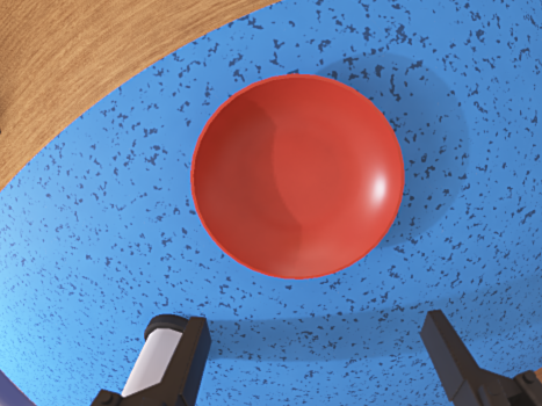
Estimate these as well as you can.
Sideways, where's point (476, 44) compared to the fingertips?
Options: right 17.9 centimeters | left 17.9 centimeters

right 17.9 centimeters

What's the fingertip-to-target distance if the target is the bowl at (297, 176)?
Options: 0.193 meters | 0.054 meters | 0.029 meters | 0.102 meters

0.193 meters

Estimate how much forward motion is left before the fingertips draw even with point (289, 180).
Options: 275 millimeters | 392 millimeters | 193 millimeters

193 millimeters

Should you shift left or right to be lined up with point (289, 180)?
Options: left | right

left

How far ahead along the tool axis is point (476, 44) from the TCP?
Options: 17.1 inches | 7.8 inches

7.8 inches

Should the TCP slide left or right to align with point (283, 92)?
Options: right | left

left

